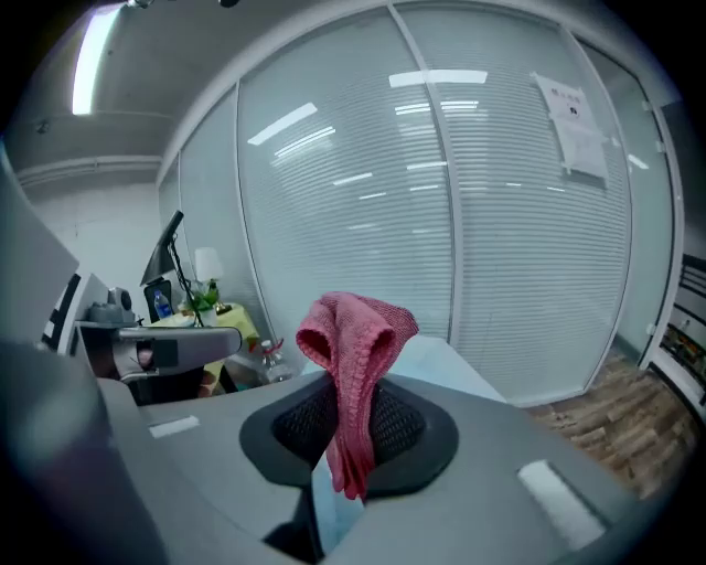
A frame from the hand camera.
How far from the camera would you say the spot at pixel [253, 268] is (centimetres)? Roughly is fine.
101

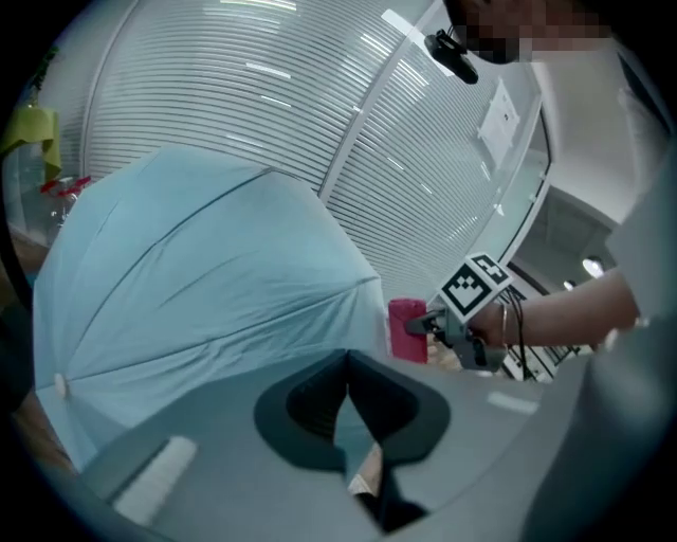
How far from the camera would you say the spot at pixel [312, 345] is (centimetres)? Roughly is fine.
17

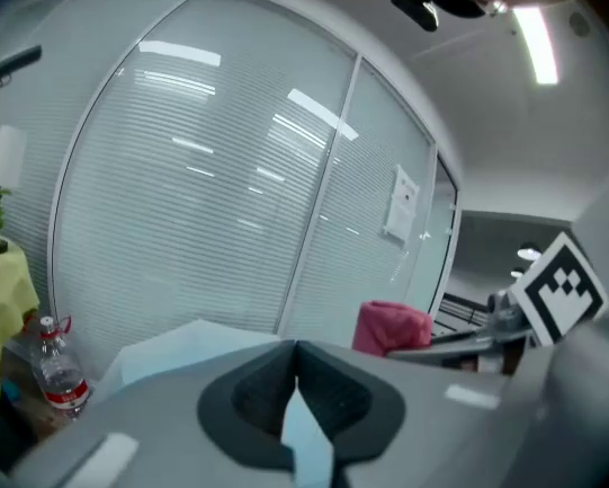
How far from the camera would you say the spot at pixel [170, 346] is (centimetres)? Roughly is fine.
40

